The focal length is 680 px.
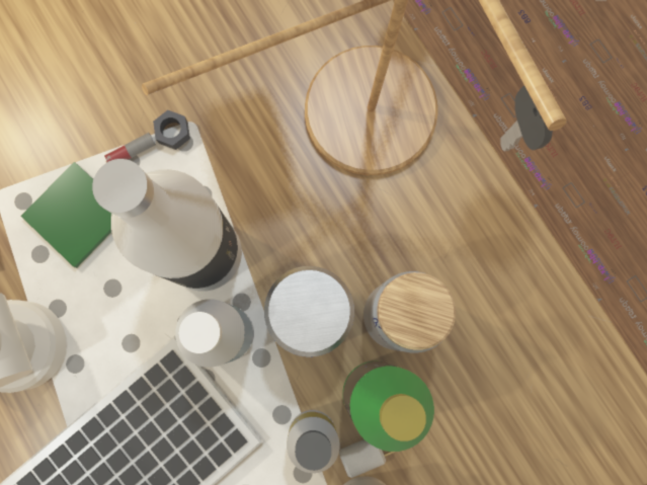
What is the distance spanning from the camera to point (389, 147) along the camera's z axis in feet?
2.195

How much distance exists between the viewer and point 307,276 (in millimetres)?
553

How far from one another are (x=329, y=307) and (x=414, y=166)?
0.203m

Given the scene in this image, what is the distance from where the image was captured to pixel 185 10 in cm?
69.9

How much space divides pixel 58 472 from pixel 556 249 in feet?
1.706

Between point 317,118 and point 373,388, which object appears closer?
point 373,388

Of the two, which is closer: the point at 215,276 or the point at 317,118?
the point at 215,276

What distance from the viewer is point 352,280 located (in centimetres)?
66.4

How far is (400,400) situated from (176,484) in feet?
0.892

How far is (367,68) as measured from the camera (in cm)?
68.0

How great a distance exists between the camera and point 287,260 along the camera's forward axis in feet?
2.183

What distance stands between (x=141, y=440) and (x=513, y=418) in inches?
13.83

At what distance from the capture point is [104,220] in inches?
25.85

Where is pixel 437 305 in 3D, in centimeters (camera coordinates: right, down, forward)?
(9.1, 5.0, 54.2)

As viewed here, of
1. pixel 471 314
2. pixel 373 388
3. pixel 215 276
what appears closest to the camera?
pixel 373 388

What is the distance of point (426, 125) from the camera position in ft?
2.208

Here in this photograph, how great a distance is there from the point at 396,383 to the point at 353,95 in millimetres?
306

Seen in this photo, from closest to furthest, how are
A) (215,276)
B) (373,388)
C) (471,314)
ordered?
(373,388), (215,276), (471,314)

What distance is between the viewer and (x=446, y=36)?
63.25 inches

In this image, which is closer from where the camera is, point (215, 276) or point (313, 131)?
point (215, 276)

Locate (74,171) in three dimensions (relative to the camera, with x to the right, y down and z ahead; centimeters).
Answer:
(-24.7, -7.0, 66.2)

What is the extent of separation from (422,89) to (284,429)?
359 millimetres

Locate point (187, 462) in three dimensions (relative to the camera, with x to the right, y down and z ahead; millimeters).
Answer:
(-125, 203, 620)
